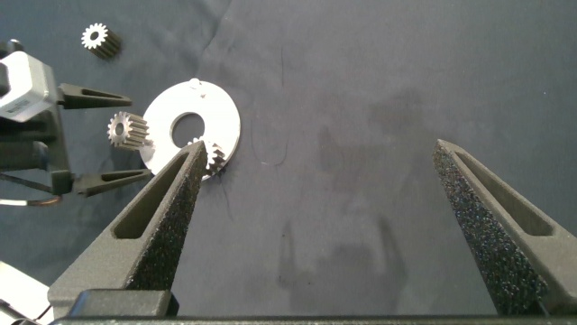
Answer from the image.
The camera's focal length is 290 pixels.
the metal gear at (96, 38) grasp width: 5 centimetres.
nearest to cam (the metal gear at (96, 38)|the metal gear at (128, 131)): The metal gear at (128, 131).
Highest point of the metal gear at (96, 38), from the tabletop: 2 centimetres.
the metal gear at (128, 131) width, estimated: 5 centimetres.
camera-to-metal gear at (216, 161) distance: 35 centimetres.
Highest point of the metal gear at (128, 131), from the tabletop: 4 centimetres.
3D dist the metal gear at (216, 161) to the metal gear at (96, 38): 28 centimetres.
